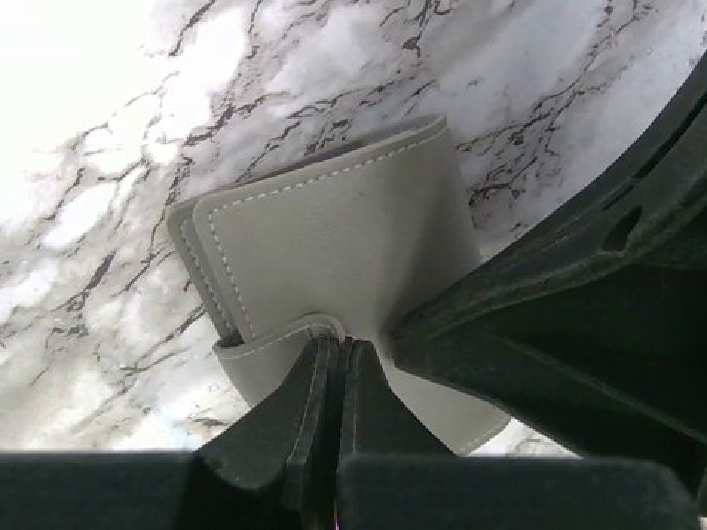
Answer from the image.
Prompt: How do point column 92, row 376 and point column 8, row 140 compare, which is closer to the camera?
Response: point column 8, row 140

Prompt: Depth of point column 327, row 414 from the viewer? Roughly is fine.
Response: approx. 10 centimetres

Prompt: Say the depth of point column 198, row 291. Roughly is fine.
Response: approx. 16 centimetres

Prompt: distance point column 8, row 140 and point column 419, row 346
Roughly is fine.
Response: approx. 11 centimetres

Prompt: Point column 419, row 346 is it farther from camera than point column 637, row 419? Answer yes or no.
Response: yes

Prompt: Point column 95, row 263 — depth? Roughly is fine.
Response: approx. 16 centimetres

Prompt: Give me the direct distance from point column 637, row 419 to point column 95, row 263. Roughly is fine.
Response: approx. 14 centimetres

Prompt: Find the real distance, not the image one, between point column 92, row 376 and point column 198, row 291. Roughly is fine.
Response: approx. 4 centimetres

